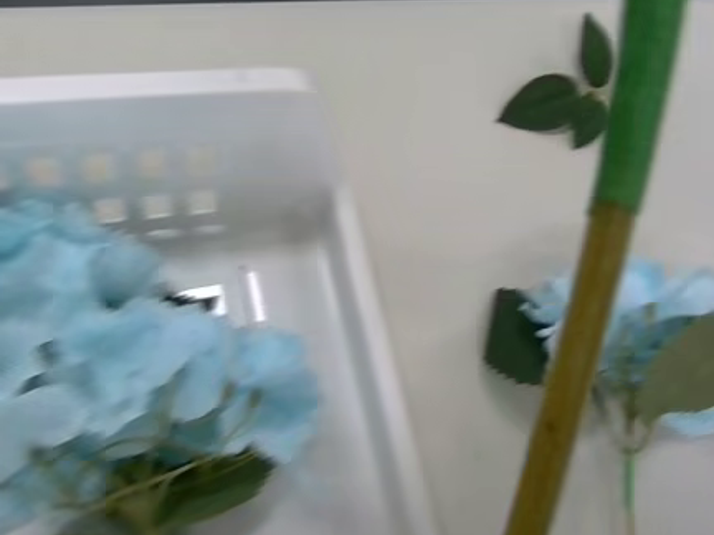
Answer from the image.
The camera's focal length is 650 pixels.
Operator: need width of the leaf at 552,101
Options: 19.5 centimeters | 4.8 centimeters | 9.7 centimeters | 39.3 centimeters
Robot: 4.8 centimeters
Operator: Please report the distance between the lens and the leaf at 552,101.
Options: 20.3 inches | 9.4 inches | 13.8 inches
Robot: 20.3 inches
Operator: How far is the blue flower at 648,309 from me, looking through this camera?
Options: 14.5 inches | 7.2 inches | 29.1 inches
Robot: 14.5 inches
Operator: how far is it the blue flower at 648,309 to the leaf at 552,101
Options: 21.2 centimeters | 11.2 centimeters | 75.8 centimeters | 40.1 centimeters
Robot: 21.2 centimeters
